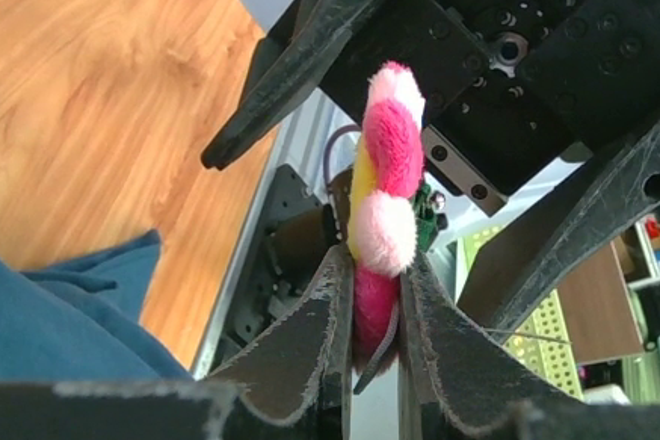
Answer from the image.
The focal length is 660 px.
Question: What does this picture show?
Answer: Dark gripper fingers hold a fuzzy pink, white and yellow object, with a wood-grain surface, a blue cloth and black robotic hardware around it.

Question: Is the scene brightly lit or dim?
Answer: It is brightly lit.

